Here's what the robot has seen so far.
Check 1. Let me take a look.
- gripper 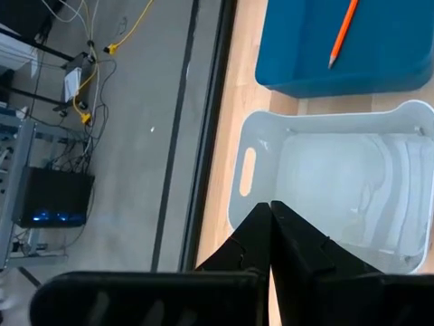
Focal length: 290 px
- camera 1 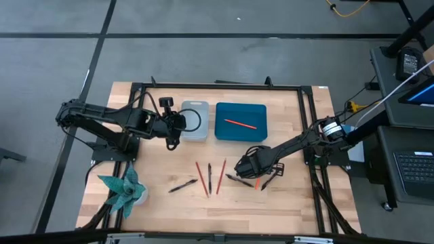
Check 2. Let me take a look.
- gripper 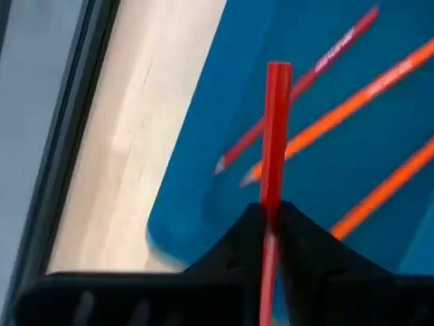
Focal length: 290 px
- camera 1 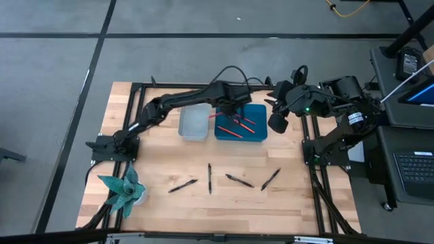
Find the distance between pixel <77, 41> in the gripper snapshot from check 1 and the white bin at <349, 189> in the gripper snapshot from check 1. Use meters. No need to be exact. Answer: Approx. 3.9 metres.
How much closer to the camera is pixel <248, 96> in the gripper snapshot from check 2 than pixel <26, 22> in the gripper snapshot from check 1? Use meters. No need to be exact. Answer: 3.4 metres.
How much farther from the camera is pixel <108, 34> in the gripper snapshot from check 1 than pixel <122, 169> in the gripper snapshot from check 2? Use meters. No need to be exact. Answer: 2.7 metres.
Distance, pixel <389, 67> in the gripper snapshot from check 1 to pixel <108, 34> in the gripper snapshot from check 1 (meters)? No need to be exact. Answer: Approx. 3.2 metres.
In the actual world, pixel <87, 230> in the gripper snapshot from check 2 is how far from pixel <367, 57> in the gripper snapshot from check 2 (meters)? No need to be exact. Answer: Approx. 0.3 metres.
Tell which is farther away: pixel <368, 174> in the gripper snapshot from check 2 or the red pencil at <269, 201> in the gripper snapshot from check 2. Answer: Pixel <368, 174> in the gripper snapshot from check 2.
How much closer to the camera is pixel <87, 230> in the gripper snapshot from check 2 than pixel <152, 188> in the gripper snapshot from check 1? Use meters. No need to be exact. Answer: 1.8 metres.
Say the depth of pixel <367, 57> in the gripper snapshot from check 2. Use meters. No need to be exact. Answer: Approx. 0.2 metres.
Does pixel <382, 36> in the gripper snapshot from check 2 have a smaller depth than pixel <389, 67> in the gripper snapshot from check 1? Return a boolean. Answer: True
